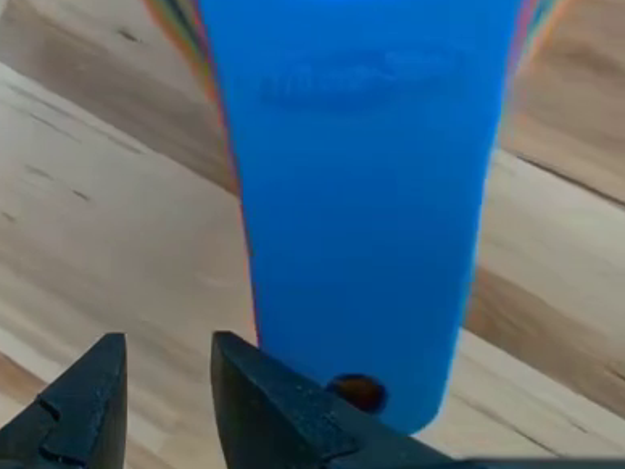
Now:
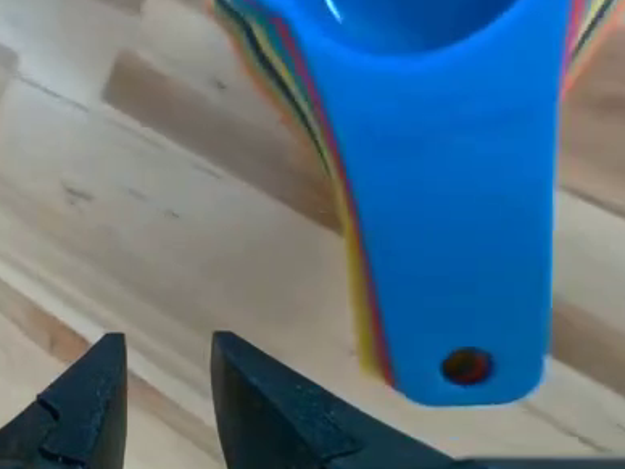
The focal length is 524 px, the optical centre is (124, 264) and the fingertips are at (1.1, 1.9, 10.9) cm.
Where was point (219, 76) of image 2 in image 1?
[126, 25]
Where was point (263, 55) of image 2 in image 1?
out of view
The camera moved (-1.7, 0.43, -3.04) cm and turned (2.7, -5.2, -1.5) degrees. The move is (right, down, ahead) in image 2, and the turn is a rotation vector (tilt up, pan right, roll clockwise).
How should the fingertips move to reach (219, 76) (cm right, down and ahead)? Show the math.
Same point in image 1: (126, 25)
Lens distortion: small
Corrected for the turn = (126, 25) rotated by (-2.7, 5.2, 1.5) degrees = (179, 54)
Parallax in x = 179 − 219 = -40 px
Pixels from centre = 179 − 124 = 55 px
Depth = (focal length × move right − pixels from centre × move ahead) ÷ parallax = (524 × (-1.7) − 55 × (-3.04)) ÷ (-40) = (-890.8 − (-167.2)) ÷ (-40) = -723.6 ÷ (-40) = 18.1 cm
Right of the camera = (x − centre x) × depth ÷ focal length = (219 − 124) × 18.1 ÷ 524 = 3.3 cm
Down from the camera = (y − centre y) × depth ÷ focal length = (76 − 264) × 18.1 ÷ 524 = -6.5 cm
From the fingertips = (right, down, depth) − fingertips = (3.3, -6.5, 18.1) − (1.1, 1.9, 10.9) = (2.2, -8.4, 7.2) cm
Between the fingers? no
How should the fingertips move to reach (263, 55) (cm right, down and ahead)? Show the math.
Same point in image 1: out of view, so can't triangulate
Depth by eye ≈ 12.4 cm
Right of the camera = (x − centre x) × depth ÷ focal length = (263 − 124) × 12.4 ÷ 524 = 3.3 cm
Down from the camera = (y − centre y) × depth ÷ focal length = (55 − 264) × 12.4 ÷ 524 = -4.9 cm
From the fingertips = (right, down, depth) − fingertips = (3.3, -4.9, 12.4) − (1.1, 1.9, 10.9) = (2.2, -6.8, 1.5) cm
Between the fingers? no
